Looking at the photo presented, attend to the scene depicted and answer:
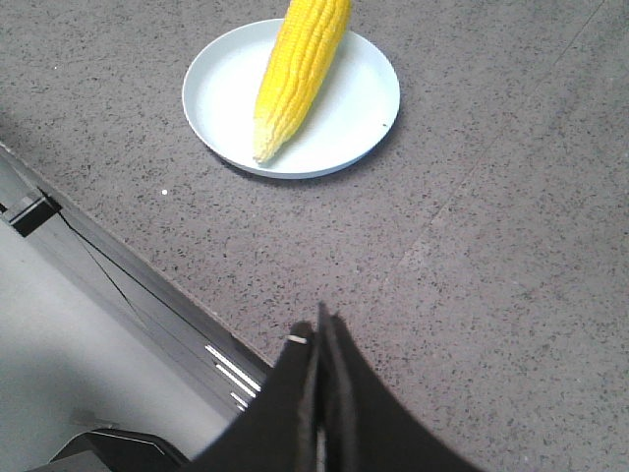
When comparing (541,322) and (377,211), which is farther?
(377,211)

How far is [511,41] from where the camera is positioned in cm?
48.4

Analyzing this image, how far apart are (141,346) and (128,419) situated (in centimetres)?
15.9

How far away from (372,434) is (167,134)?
1.242ft

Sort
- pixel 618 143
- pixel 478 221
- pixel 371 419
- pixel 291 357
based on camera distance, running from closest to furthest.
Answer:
1. pixel 371 419
2. pixel 291 357
3. pixel 478 221
4. pixel 618 143

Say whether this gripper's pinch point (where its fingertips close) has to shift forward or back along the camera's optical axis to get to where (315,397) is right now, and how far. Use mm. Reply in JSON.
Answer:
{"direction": "back", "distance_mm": 28}

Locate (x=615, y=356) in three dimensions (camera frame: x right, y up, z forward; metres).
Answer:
(0.198, -0.086, 0.318)

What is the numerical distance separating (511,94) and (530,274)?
18.3 centimetres

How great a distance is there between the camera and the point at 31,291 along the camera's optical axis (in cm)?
121.6

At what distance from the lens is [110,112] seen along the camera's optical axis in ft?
1.375

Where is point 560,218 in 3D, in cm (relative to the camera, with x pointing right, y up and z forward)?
(19.1, 0.4, 37.4)

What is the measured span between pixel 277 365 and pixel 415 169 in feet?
1.064

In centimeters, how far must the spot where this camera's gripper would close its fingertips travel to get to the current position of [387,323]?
21.8

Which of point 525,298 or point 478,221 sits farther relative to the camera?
point 478,221

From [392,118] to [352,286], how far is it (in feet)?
0.487

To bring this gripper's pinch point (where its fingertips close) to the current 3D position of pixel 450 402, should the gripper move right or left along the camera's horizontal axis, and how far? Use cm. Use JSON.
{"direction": "right", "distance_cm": 8.3}

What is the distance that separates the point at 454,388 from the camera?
0.999ft

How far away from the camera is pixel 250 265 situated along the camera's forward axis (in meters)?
0.346

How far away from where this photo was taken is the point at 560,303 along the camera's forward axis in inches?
13.26

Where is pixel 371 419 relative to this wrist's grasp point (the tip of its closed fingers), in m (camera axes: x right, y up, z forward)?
(0.006, 0.003, -0.043)

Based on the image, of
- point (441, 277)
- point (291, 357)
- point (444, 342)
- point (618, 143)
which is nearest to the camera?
point (291, 357)

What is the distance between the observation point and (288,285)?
33.8cm

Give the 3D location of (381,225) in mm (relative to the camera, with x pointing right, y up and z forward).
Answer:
(53, -1, 366)

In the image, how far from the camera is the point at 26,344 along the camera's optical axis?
1.149 meters

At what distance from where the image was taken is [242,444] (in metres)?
0.067

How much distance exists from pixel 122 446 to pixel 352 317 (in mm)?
900

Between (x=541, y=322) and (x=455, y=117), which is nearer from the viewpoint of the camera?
(x=541, y=322)
